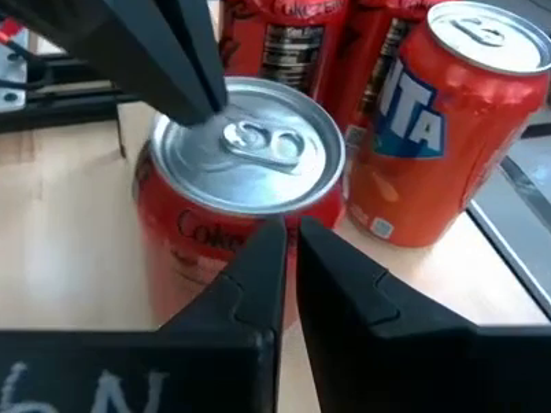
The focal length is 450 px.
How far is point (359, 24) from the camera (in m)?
0.235
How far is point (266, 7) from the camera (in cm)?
20.4
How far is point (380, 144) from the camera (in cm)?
21.6
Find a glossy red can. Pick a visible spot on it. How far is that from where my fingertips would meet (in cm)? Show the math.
Where the fingertips would meet: pixel (298, 237), depth ≈ 10.9 cm
Glossy red can: pixel (244, 168), depth ≈ 11.7 cm
Ahead = object depth - fingertip depth = 11.7 - 10.9 = 0.8 cm
Right of the fingertips ≈ -1.3 cm
Down from the fingertips ≈ -1.7 cm
Total distance = √(ahead² + right² + down²) = √(0.8² + (-1.3)² + (-1.7)²) = 2.3 cm
